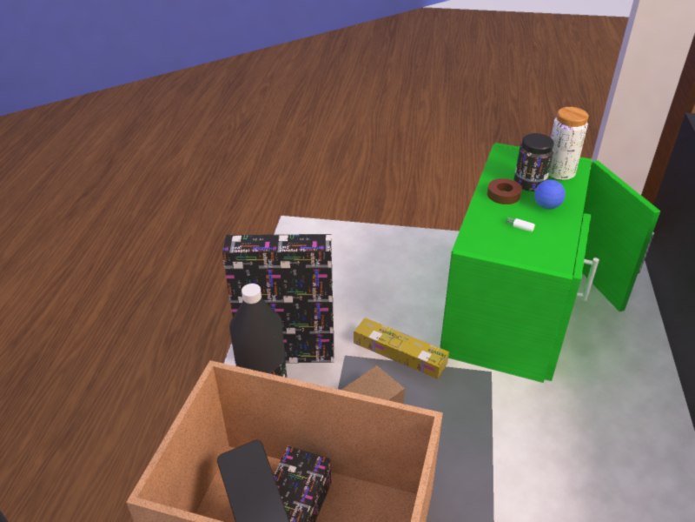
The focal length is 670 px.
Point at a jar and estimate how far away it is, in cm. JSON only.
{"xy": [567, 142], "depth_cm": 132.8}
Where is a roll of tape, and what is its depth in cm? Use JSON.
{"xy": [506, 195], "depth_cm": 131.6}
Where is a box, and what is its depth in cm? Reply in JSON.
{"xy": [287, 287], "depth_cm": 123.6}
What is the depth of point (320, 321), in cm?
129.3
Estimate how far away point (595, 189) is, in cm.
146.0
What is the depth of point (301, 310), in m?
1.273
